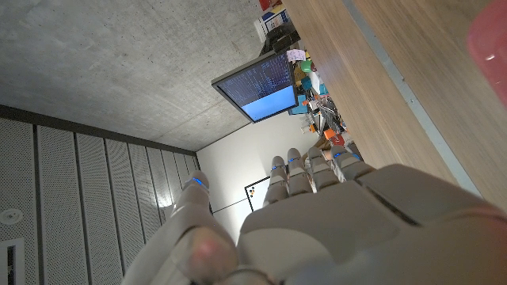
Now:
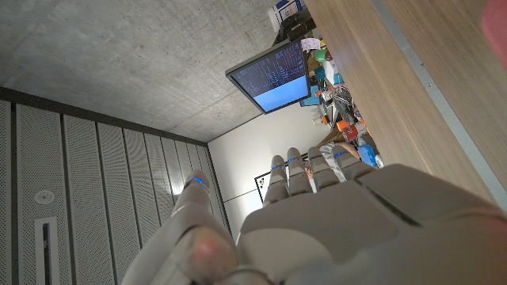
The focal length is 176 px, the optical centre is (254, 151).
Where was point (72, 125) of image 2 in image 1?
[47, 136]
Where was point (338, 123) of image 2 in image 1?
[325, 132]
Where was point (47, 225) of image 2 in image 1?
[12, 248]
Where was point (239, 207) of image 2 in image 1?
[229, 216]
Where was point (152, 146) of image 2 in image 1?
[136, 156]
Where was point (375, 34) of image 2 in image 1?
[356, 48]
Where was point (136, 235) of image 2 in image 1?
[117, 253]
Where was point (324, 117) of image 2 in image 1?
[312, 125]
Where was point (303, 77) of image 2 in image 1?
[290, 86]
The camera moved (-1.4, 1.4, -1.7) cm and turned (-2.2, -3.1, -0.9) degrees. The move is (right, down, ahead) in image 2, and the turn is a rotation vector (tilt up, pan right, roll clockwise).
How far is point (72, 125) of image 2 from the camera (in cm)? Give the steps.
In image 1: (47, 136)
Lens distortion: small
Without the rotation = (47, 136) rotated by (2.2, 3.1, 0.9) degrees = (68, 127)
Parallax in x = 68 - 72 = -4 px, too small to triangulate
Estimated depth: about 123.2 cm
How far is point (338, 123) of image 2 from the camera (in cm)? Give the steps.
In image 1: (325, 132)
Lens distortion: small
Without the rotation = (325, 132) rotated by (2.2, 3.1, 0.9) degrees = (337, 126)
Parallax in y = 126 - 123 = 3 px, too small to triangulate
Estimated depth: about 113.0 cm
